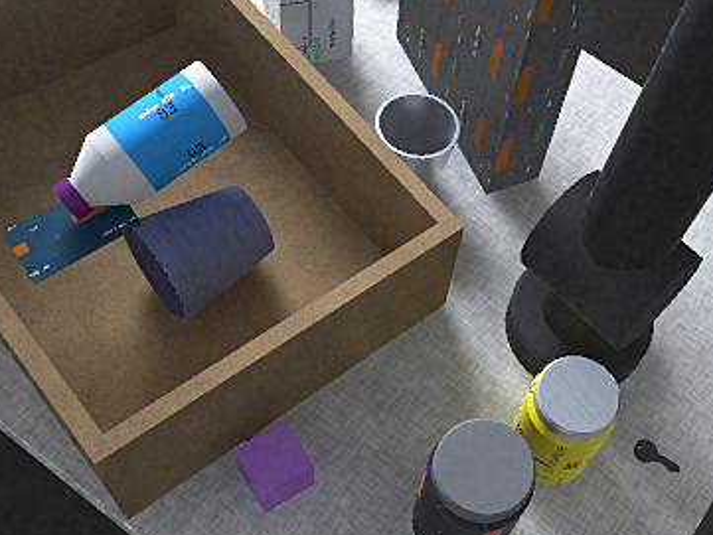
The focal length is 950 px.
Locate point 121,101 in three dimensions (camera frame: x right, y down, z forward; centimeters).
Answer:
(-20.9, -14.9, 89.9)

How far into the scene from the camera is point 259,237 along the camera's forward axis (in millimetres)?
759

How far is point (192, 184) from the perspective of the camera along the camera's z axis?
85.6 cm

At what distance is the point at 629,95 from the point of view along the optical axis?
940 millimetres

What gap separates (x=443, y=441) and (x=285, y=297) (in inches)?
9.50

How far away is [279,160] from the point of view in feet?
2.865

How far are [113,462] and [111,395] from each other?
139 mm

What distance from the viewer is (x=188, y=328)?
783 millimetres

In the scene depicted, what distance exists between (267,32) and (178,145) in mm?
143

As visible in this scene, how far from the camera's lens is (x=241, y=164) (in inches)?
34.22

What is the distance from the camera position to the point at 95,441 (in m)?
0.610

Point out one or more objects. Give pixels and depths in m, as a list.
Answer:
- bottle [151, 143]: 0.705 m
- card [66, 235]: 0.735 m

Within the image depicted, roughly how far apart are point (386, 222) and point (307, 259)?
0.081 meters

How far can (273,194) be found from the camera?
2.802ft

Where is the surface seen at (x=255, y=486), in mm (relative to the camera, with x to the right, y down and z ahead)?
(-70, 155, 681)
